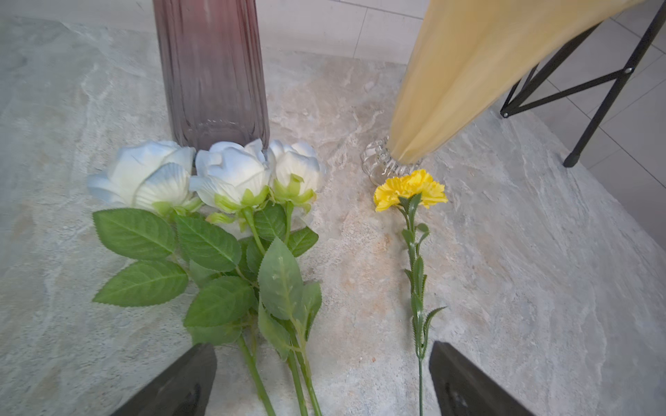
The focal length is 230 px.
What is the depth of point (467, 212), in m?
0.323
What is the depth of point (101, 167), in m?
0.232
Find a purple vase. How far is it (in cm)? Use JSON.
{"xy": [206, 31], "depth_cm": 16.7}
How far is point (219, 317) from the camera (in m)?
0.170
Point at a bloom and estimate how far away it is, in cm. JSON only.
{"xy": [403, 187], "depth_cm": 24.5}
